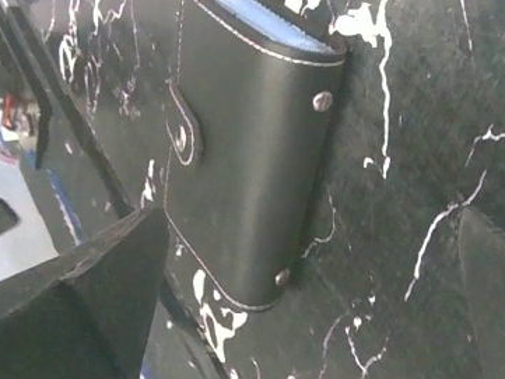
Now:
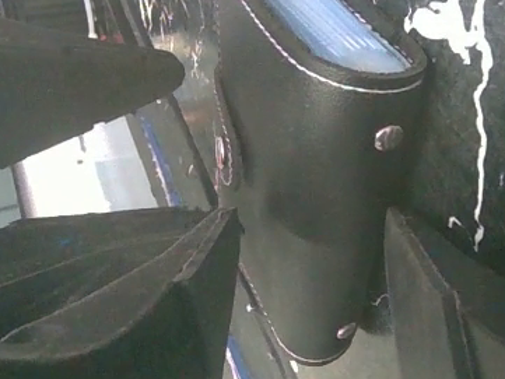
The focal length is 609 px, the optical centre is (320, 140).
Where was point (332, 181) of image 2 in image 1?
[282, 136]
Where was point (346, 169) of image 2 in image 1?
[292, 126]
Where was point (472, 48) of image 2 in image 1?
[377, 35]
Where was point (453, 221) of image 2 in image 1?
[367, 161]
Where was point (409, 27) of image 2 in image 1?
[332, 30]
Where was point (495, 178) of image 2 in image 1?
[396, 119]
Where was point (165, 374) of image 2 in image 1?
on the gripper
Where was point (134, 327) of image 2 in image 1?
on the gripper
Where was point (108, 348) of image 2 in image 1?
on the gripper
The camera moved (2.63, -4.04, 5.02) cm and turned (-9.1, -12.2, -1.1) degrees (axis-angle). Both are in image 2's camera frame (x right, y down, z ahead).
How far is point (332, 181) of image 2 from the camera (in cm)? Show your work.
In image 1: (282, 136)
Lens distortion: small
Corrected for the turn = (282, 136) rotated by (9.1, 12.2, 1.1) degrees = (414, 38)
Disparity in y = 38 − 181 = -143 px
Pixels from centre = 38 − 140 = -102 px
Depth = (focal length × move down − pixels from centre × move ahead) ÷ disparity = (609 × (-4.04) − (-102) × 5.02) ÷ (-143) = (-2460.36 − (-512.04)) ÷ (-143) = -1948.32 ÷ (-143) = 13.6 cm
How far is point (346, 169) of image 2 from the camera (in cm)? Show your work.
In image 1: (292, 126)
Lens distortion: small
Corrected for the turn = (292, 126) rotated by (9.1, 12.2, 1.1) degrees = (425, 28)
Disparity in y = 28 − 169 = -141 px
Pixels from centre = 28 − 140 = -112 px
Depth = (focal length × move down − pixels from centre × move ahead) ÷ disparity = (609 × (-4.04) − (-112) × 5.02) ÷ (-141) = (-2460.36 − (-562.24)) ÷ (-141) = -1898.12 ÷ (-141) = 13.5 cm
